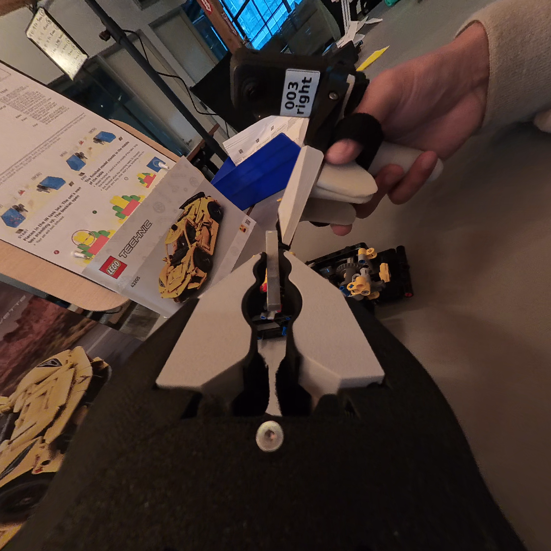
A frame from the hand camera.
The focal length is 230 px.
### Is the distance from the camera to the spot at pixel x=82, y=285 greater than the distance to the spot at pixel x=158, y=325? Format: JSON
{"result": false}

### Less than 40 cm between the lens and the spot at pixel x=392, y=133? Format: JSON
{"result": true}

### At what distance from the camera does the spot at pixel x=81, y=136 appear? (Unit: centimetres) Format: JSON
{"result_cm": 42.3}

### Please give distance of the spot at pixel x=215, y=324 from the spot at pixel x=81, y=136. (Unit: centimetres) Format: JSON
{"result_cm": 54.9}

### Between the spot at pixel x=391, y=191 and the spot at pixel x=82, y=285, what's the distance? (Unit: centimetres) Format: JSON
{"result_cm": 44.1}

### Camera distance of the spot at pixel x=391, y=191? (Unit: centimetres) Format: JSON
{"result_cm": 20.7}

### Depth reading at the spot at pixel x=437, y=109? (Unit: centimetres) Format: JSON
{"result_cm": 17.6}

### Depth estimate for the spot at pixel x=215, y=324, please. (Unit: centimetres) Format: JSON
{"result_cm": 8.2}

